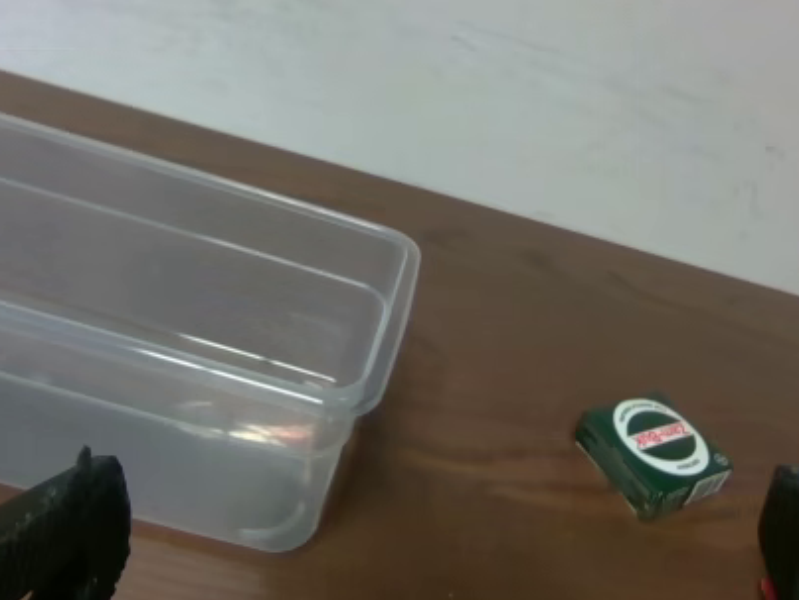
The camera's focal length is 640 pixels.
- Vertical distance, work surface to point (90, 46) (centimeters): 4
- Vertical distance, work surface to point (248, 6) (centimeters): 12
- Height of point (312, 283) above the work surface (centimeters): 6
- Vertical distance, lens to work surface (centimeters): 24
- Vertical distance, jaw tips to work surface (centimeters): 17
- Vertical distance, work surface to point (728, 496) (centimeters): 0
